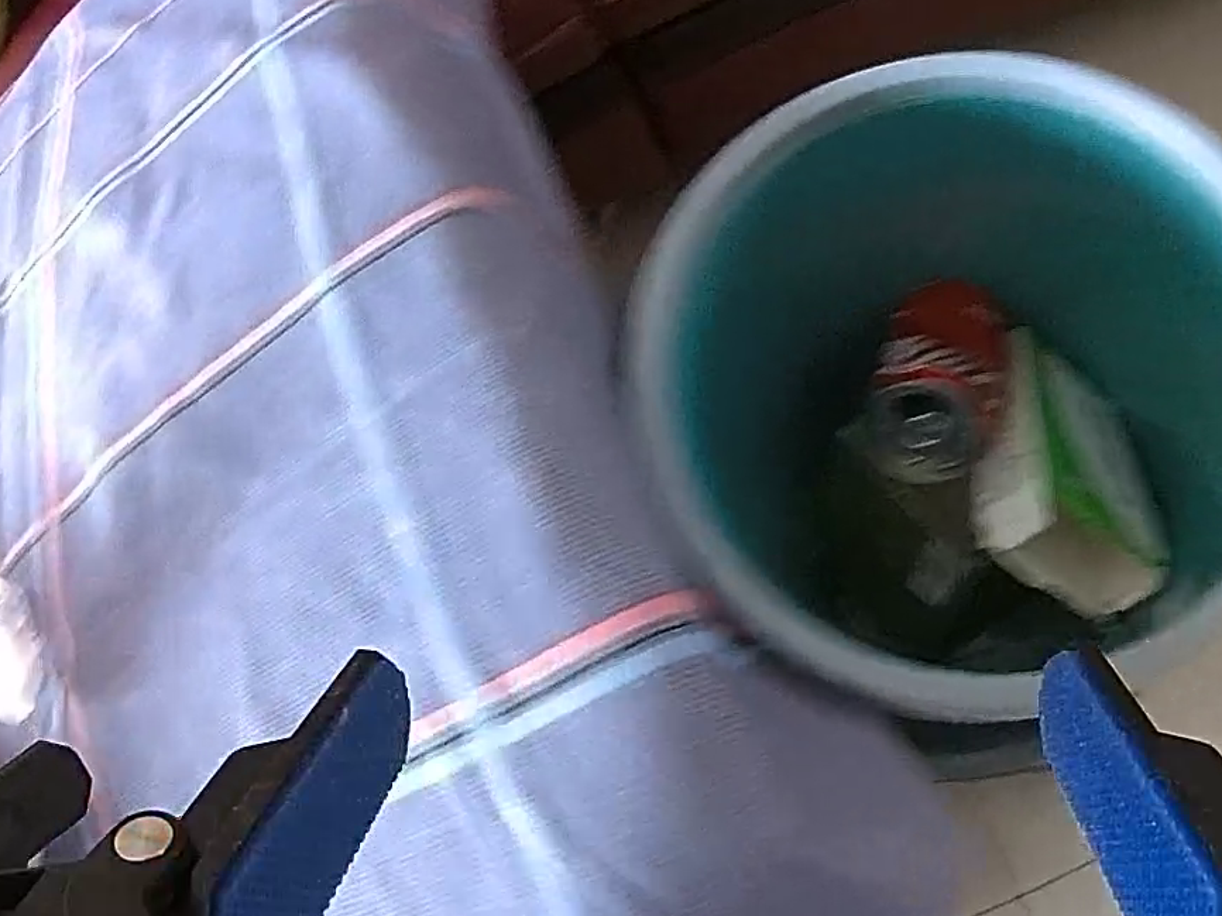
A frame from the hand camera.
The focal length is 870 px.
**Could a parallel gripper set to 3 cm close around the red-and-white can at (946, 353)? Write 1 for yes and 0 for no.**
0

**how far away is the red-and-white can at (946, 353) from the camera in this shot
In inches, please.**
14.6 in

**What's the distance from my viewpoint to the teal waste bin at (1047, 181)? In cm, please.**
32.5 cm

